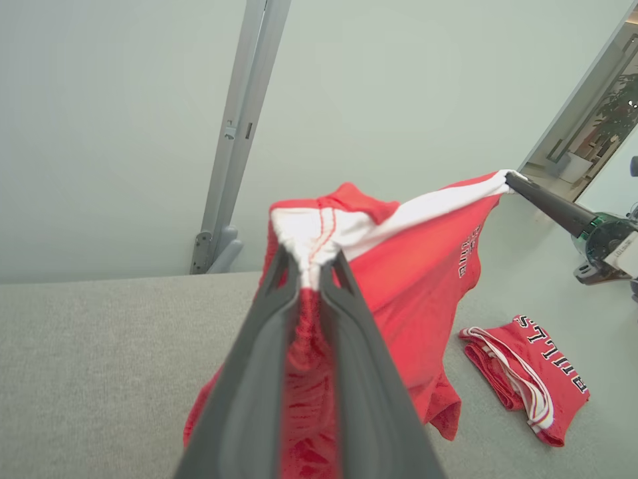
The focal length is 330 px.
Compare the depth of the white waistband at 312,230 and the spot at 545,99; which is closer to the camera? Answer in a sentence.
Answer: The white waistband at 312,230 is nearer.
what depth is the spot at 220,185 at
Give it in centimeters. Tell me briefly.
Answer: Around 68.5 cm.
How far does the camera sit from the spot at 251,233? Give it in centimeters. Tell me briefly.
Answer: 82.2 cm, roughly.
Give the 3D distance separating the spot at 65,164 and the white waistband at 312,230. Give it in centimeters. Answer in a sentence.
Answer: They're about 61.5 cm apart.
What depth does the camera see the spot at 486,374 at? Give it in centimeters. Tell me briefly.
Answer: Maybe 48.1 cm.
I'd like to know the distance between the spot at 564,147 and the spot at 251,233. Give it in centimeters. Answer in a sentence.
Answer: It comes to 476.2 cm.
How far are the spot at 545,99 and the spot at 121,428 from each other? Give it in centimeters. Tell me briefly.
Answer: Around 124.5 cm.
